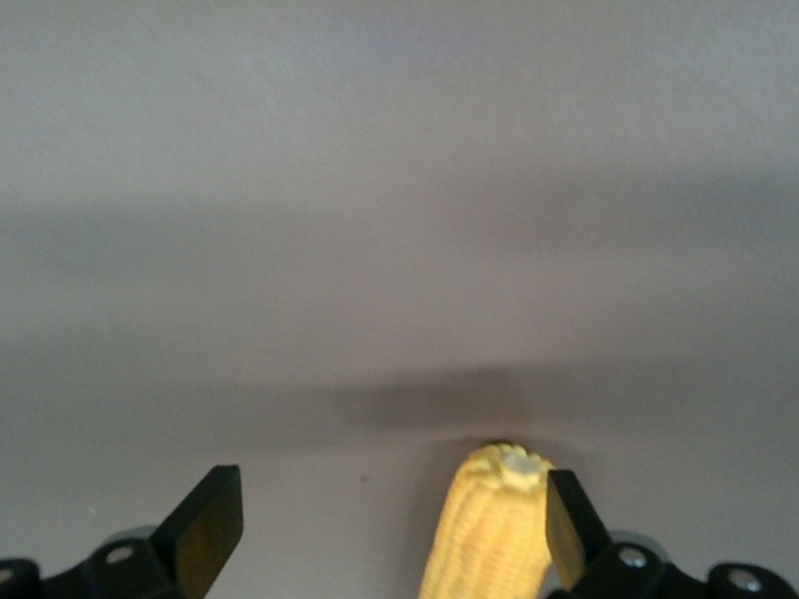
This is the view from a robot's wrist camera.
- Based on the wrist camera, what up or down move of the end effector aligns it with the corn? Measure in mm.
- 54 mm down
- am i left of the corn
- yes
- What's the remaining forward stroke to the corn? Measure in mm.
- 39 mm
